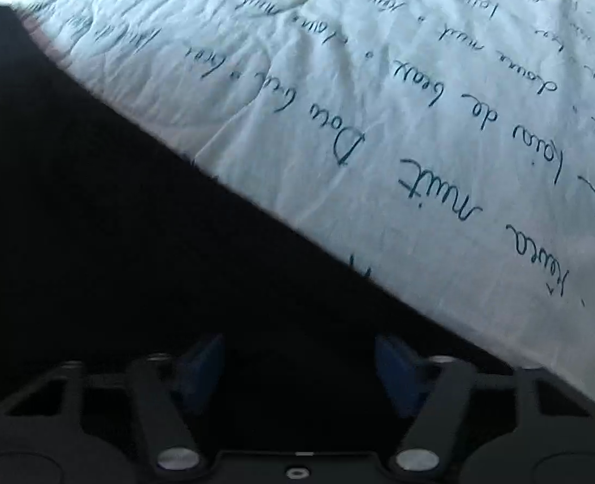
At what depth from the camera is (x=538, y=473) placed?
0.046 metres

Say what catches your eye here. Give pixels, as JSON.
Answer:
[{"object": "pants", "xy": [52, 196]}, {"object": "sheet", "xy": [350, 61]}]

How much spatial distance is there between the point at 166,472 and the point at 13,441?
30 mm

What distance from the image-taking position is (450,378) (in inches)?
3.18

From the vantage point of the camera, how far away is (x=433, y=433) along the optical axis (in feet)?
0.212

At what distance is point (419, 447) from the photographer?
6.2cm

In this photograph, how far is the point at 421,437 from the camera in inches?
2.53

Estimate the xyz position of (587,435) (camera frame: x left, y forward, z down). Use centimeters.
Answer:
(-5.3, 5.4, 3.5)

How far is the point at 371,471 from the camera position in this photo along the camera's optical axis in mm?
58

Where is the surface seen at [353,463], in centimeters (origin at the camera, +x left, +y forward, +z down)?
(-0.9, 6.0, 3.7)

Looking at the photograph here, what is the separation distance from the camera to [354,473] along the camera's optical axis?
0.057 m

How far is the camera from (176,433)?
0.213 ft
